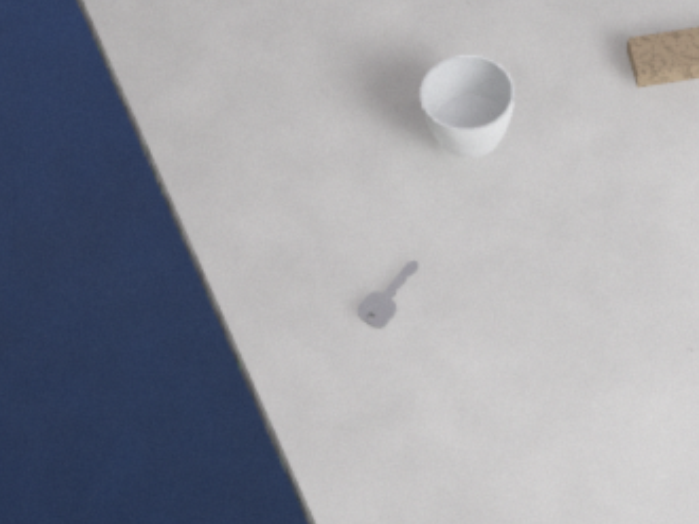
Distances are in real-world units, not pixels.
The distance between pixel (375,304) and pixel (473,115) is 5 inches.
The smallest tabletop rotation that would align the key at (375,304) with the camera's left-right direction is 53°.
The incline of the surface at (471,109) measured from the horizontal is 0°.
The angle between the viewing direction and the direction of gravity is 32°.
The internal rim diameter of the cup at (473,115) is 2 inches.
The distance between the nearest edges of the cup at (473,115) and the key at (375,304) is 3 inches.
